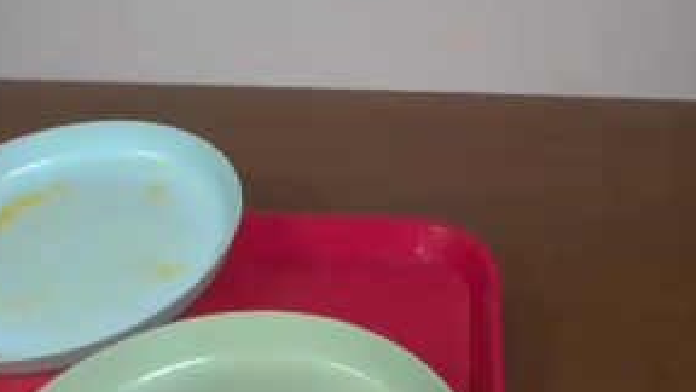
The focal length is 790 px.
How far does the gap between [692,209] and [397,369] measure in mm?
234

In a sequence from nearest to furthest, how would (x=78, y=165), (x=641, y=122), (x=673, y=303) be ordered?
1. (x=673, y=303)
2. (x=78, y=165)
3. (x=641, y=122)

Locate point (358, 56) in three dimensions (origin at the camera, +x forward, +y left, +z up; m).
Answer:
(0.622, -0.009, 0.111)

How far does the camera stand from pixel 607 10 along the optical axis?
57.1cm

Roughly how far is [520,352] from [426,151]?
20.4 centimetres

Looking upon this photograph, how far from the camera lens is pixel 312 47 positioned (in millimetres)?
625

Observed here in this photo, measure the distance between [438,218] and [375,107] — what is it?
0.165 metres

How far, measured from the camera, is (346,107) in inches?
23.86

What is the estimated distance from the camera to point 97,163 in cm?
47.9

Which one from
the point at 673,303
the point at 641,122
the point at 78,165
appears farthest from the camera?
the point at 641,122

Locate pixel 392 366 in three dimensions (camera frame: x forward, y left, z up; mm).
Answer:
(338, -20, -73)

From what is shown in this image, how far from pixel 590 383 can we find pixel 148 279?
0.222 metres

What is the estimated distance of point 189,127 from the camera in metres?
0.585

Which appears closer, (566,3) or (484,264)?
(484,264)

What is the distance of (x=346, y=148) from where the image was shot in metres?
0.545

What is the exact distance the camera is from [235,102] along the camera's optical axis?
24.51 inches

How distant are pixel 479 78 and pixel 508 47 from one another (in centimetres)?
3.4

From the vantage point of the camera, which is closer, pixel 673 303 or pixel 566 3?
pixel 673 303

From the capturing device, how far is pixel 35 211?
1.488 feet

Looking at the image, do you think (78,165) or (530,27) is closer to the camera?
(78,165)

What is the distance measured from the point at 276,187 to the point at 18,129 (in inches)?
8.72

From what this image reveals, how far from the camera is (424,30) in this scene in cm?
60.3

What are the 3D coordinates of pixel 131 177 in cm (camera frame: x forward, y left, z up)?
(47.2, 12.8, 1.1)
